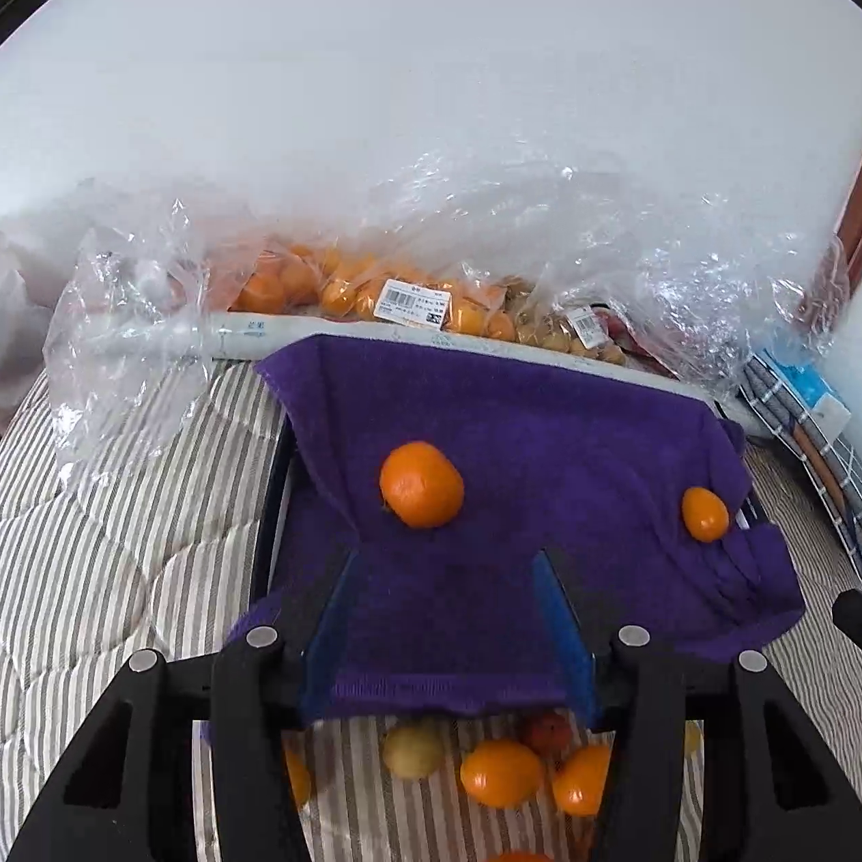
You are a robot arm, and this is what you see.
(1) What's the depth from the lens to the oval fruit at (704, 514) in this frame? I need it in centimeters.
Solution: 24 centimeters
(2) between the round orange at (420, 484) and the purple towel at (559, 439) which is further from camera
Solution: the purple towel
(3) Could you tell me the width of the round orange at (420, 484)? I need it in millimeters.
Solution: 43 millimeters
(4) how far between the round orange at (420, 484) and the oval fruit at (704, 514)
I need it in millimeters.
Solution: 193 millimeters
